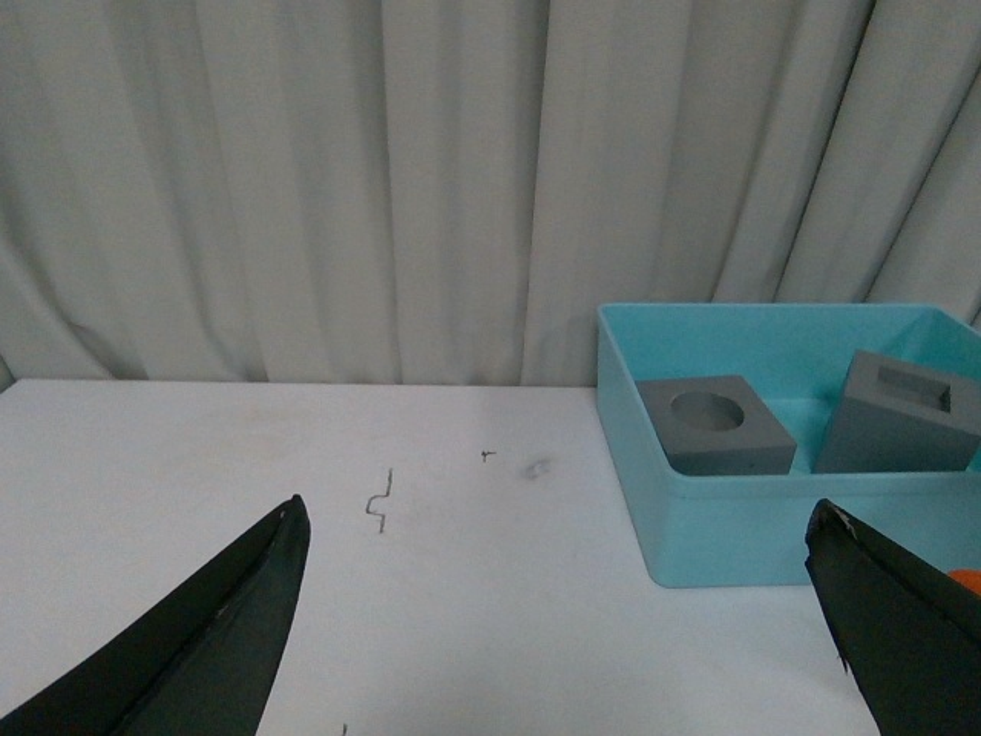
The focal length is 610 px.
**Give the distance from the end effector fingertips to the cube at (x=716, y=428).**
About 37.1 centimetres.

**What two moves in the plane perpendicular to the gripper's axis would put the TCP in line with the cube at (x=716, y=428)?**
Right by 15.4 centimetres, down by 18.2 centimetres.

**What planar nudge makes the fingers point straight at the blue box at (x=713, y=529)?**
Right by 12.5 centimetres, down by 19.1 centimetres.

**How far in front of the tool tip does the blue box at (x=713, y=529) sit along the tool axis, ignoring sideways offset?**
About 19.2 centimetres.

